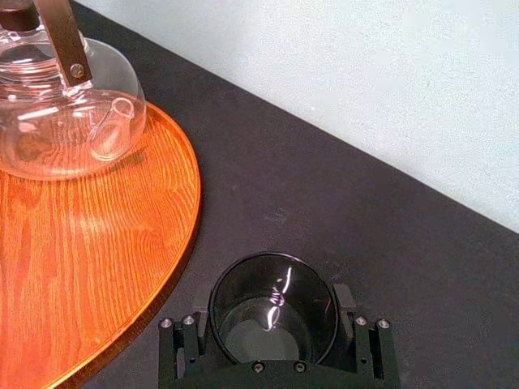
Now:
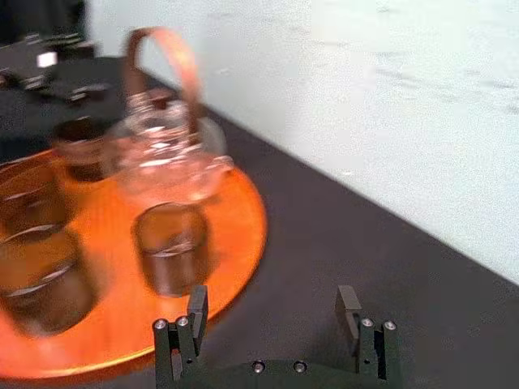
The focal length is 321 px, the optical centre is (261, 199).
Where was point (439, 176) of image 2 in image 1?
[429, 102]
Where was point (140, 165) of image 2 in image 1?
[12, 118]
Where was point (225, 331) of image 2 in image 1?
[145, 343]
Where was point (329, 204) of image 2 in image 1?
[290, 150]
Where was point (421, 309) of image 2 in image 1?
[407, 281]
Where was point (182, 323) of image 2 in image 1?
on the gripper
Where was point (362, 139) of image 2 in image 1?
[328, 60]
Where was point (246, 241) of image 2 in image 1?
[178, 211]
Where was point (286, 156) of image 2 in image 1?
[236, 90]
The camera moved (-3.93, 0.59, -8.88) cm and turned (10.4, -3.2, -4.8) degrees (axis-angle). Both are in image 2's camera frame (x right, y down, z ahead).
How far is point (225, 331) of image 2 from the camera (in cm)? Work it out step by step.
In image 1: (145, 343)
Lens distortion: small
With the camera's turn undone = (145, 343) rotated by (-10.4, 3.2, 4.8) degrees = (139, 405)
Shift in x = 139 - 225 = -86 px
Pixels from centre = 139 - 261 = -122 px
Depth = (focal length * move right - pixels from centre * move ahead) / shift = (321 * (-3.93) - (-122) * (-8.88)) / (-86) = (-1261.53 - 1083.36) / (-86) = -2344.89 / (-86) = 27.3 cm
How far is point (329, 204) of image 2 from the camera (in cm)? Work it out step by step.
In image 1: (290, 150)
Lens distortion: small
With the camera's turn undone = (290, 150) rotated by (-10.4, 3.2, 4.8) degrees = (309, 212)
Shift in x = 309 - 329 = -20 px
Pixels from centre = 309 - 261 = 48 px
Depth = (focal length * move right - pixels from centre * move ahead) / shift = (321 * (-3.93) - 48 * (-8.88)) / (-20) = (-1261.53 - (-426.24)) / (-20) = -835.29 / (-20) = 41.8 cm
